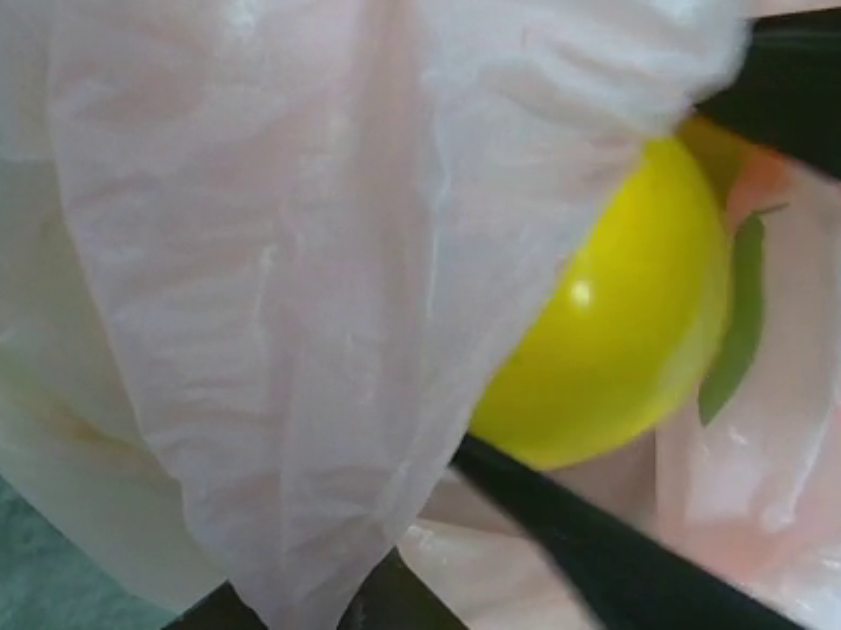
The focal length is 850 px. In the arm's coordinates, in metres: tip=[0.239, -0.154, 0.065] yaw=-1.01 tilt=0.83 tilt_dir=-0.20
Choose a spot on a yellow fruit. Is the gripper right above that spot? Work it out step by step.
Yellow fruit: pixel (619, 348)
Where the gripper would land: (345, 507)
Gap right in the picture ~ 0.049 m
Gap up in the picture ~ 0.026 m
Picture right, in the arm's axes = (cos(yaw), sin(yaw)) = (cos(-1.01), sin(-1.01)) = (0.532, -0.847)
Picture up, in the arm's axes = (-sin(yaw), cos(yaw)) = (0.847, 0.532)
Move = gap right * picture right + gap up * picture up = 0.049 * (0.532, -0.847) + 0.026 * (0.847, 0.532) = (0.048, -0.028) m
Goal = tip + move = (0.239, -0.154) + (0.048, -0.028) = (0.287, -0.182) m
Length of the move = sqrt(0.048**2 + (-0.028)**2) = 0.056 m
Lined up (within 0.02 m)? 0.056 >= 0.02, so no
